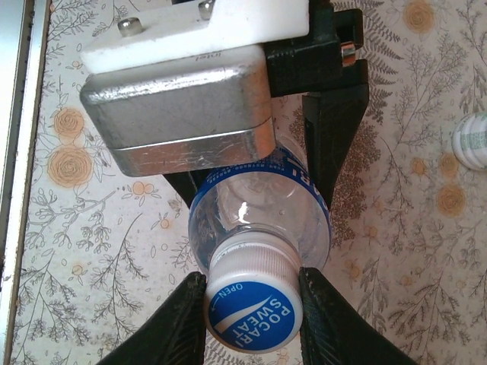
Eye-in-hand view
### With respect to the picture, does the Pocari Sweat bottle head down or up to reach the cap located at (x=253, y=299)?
Down.

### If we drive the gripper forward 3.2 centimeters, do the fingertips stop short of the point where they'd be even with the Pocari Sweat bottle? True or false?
False.

